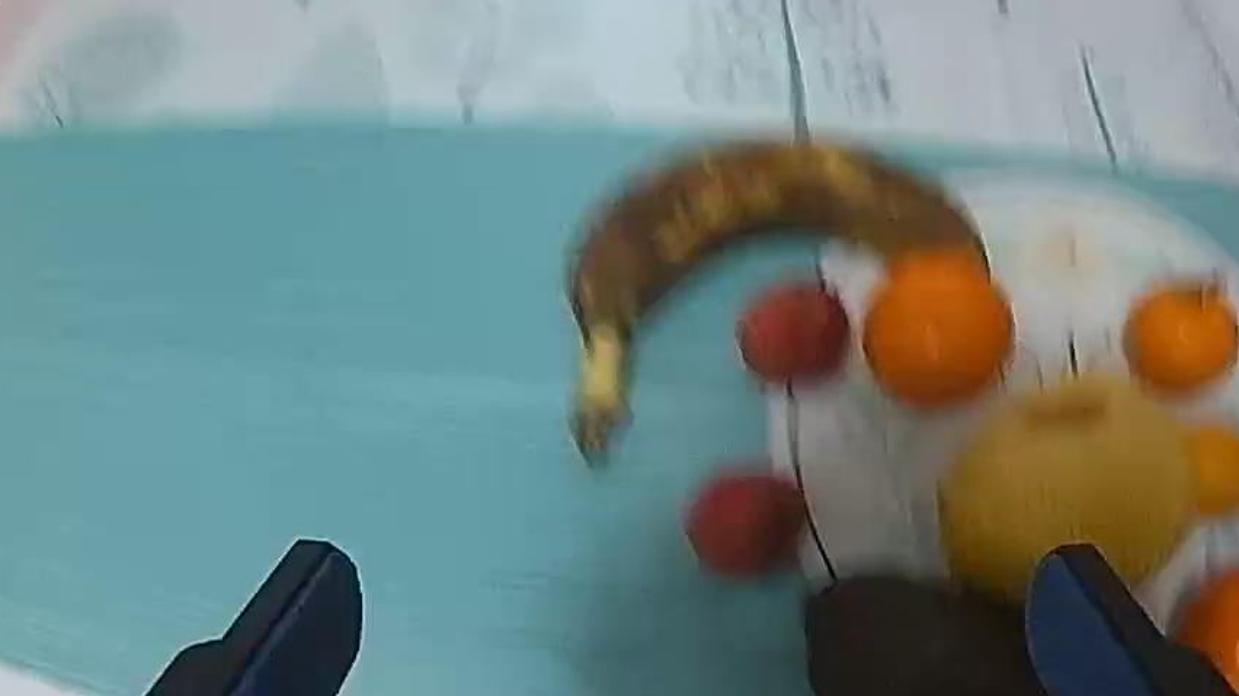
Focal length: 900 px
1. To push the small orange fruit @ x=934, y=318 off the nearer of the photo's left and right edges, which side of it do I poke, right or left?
left
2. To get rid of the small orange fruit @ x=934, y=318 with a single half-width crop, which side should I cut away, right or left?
right
